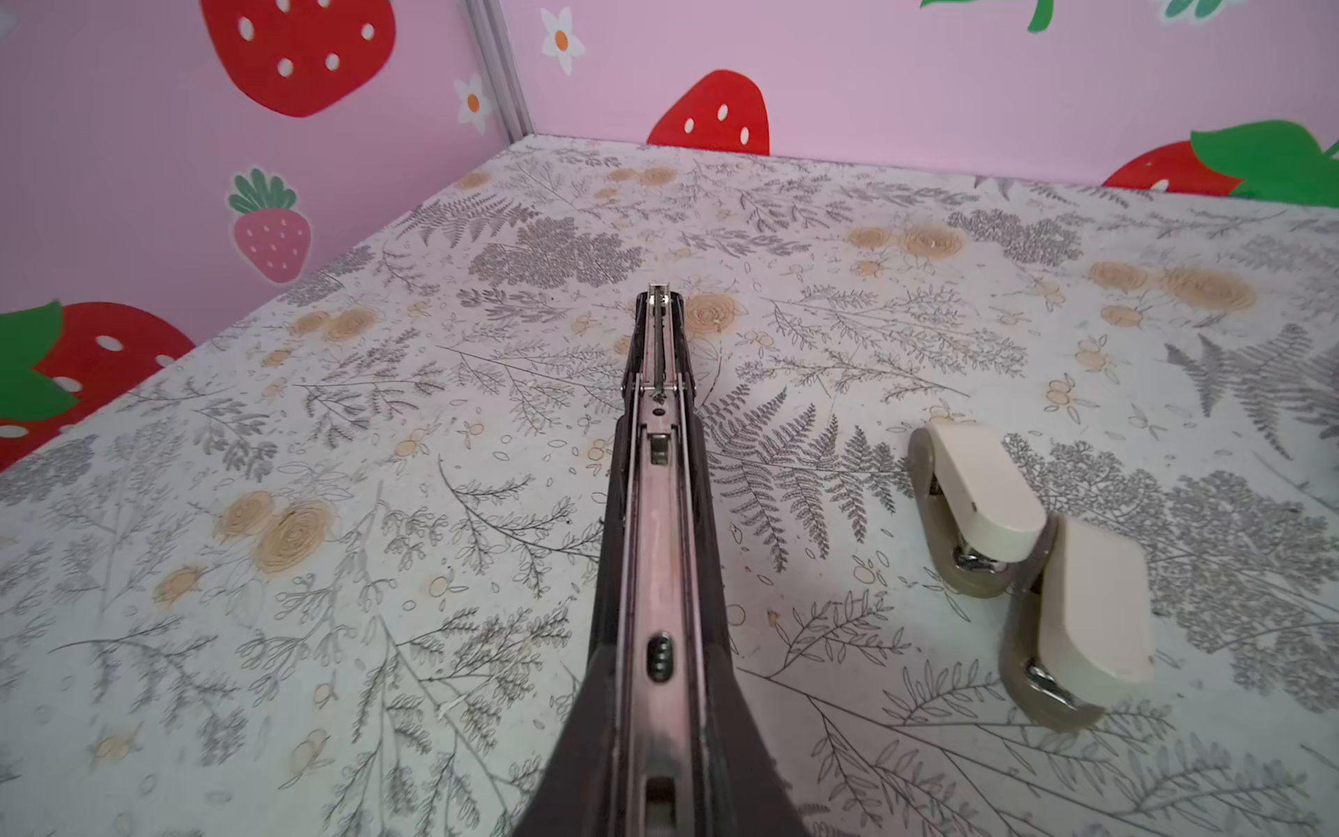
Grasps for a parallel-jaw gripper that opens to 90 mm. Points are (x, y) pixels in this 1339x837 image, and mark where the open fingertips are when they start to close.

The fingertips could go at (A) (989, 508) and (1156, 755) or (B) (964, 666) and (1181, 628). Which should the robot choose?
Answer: B

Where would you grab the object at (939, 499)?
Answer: [[911, 585], [1132, 536]]

